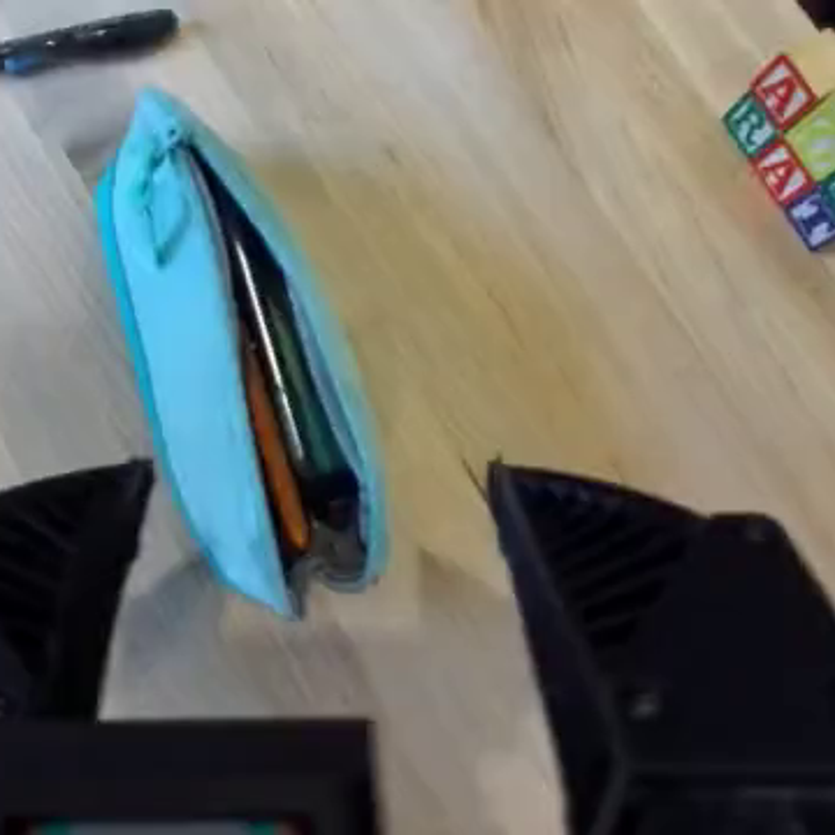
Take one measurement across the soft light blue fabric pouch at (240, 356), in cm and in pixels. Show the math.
Actual span ≈ 20.6 cm
Edge pixels: (167, 97), (305, 581)
Span in the image = sqrt((305 - 167)^2 + (581 - 97)^2) = 503 px
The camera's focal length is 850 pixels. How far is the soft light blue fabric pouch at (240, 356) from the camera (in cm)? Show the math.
Depth = focal length * actual span / span in the image = 850 * 20.6 / 503 = 34.8 cm
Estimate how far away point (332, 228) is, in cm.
43.1
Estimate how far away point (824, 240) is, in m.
0.443
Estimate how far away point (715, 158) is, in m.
0.462
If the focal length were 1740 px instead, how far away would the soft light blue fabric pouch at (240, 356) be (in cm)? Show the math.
Depth = focal length * actual span / span in the image = 1740 * 20.6 / 503 = 71.3 cm
